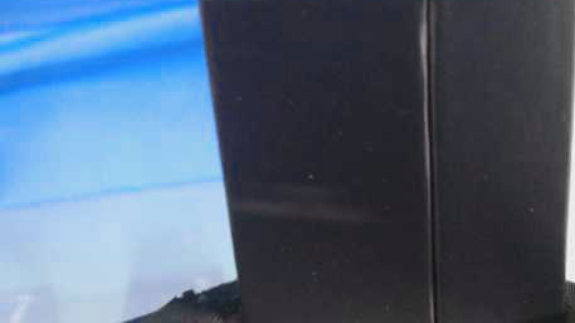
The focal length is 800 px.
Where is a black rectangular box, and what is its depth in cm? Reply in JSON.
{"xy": [317, 55], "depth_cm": 10.6}
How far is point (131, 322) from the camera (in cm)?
12.6
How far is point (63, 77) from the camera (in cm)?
37.2
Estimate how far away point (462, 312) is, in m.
0.13
